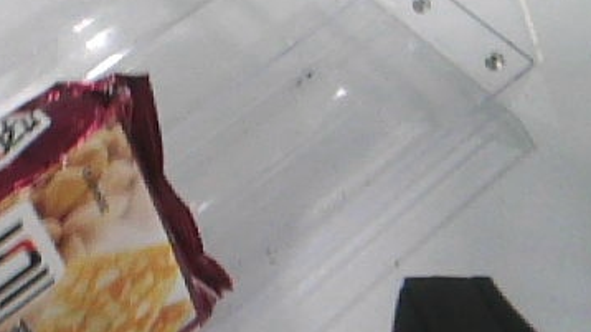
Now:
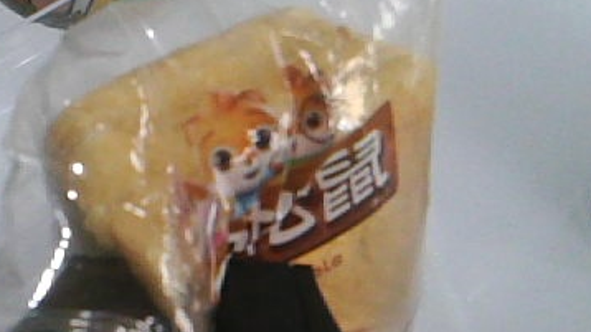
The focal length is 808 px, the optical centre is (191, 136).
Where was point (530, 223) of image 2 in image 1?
out of view
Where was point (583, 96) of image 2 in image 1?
out of view
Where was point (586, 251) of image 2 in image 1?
out of view
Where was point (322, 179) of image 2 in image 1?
out of view
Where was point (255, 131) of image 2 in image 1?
out of view
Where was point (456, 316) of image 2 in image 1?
out of view
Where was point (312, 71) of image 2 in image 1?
out of view
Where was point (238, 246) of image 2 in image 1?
out of view
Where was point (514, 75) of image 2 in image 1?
out of view
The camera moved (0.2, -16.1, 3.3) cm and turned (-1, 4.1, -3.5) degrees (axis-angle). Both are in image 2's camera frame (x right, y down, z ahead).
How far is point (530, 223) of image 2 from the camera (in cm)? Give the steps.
In image 1: out of view, so can't triangulate
Estimated depth ≈ 42.4 cm
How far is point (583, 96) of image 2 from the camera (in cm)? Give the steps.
In image 1: out of view, so can't triangulate
Estimated depth ≈ 46.4 cm
